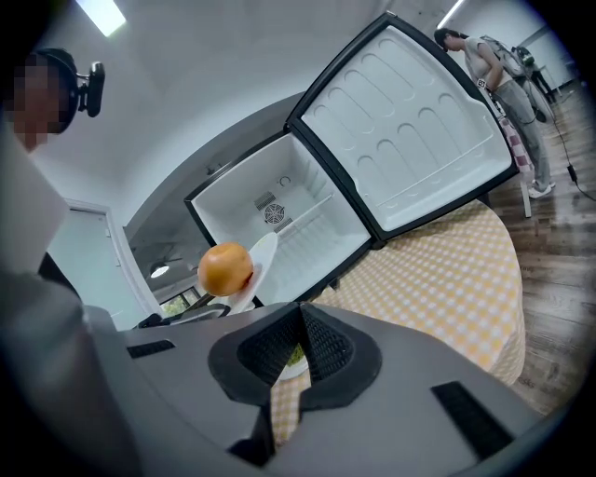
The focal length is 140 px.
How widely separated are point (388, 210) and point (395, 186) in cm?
6.0

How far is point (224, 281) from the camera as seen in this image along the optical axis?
0.497 ft

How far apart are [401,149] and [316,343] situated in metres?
0.38

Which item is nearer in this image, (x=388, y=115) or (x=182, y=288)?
(x=388, y=115)

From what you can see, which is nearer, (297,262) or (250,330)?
(250,330)

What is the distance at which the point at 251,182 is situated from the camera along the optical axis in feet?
1.65

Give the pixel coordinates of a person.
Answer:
(494, 66)

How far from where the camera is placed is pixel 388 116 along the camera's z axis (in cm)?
22.8

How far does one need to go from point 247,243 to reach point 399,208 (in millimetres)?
569

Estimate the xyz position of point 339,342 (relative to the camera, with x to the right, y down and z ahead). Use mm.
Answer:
(21, 55, 61)

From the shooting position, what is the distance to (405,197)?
28.4cm

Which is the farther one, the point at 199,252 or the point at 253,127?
the point at 199,252

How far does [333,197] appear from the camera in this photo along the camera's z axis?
1.511 ft

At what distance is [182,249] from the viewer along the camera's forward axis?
10.750ft

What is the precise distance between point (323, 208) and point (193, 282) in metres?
4.48

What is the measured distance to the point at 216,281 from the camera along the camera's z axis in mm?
148

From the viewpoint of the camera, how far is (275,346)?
7.5cm

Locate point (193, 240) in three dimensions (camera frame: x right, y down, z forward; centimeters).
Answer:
(-290.2, 14.6, 331.5)

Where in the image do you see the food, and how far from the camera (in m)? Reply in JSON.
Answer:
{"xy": [225, 269], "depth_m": 0.151}
